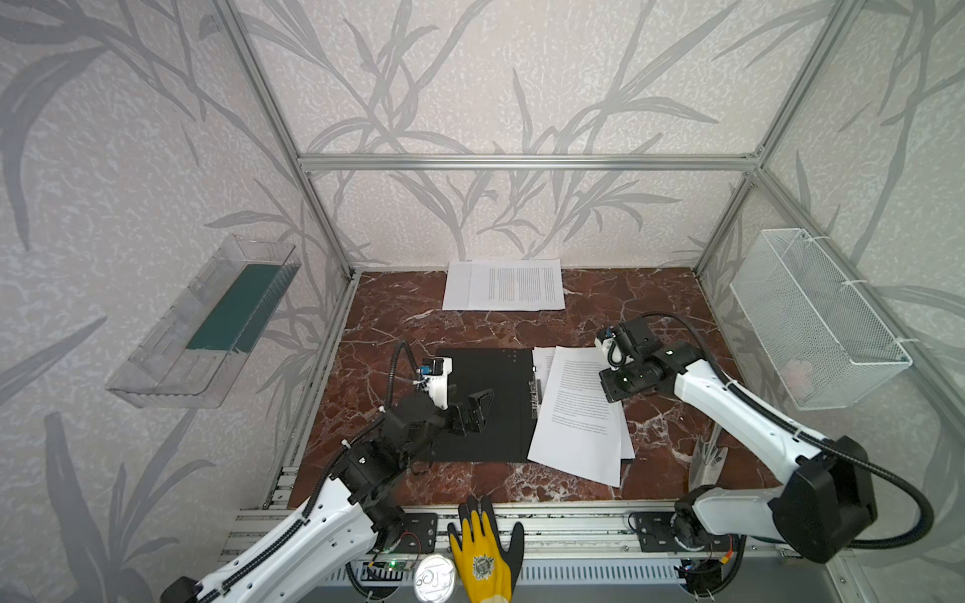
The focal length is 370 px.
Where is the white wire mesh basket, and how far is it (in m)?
(833, 350), 0.629 m
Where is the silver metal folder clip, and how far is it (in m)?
(534, 385), 0.960 m
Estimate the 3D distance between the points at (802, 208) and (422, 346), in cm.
100.4
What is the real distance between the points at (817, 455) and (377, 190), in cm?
107.5
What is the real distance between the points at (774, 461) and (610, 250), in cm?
86.8
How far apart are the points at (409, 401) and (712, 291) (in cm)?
108.1
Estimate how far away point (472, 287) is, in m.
1.193
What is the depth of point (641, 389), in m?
0.691
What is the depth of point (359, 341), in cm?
105.5
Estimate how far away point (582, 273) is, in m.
1.236
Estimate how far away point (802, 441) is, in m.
0.440
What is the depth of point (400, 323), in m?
1.104
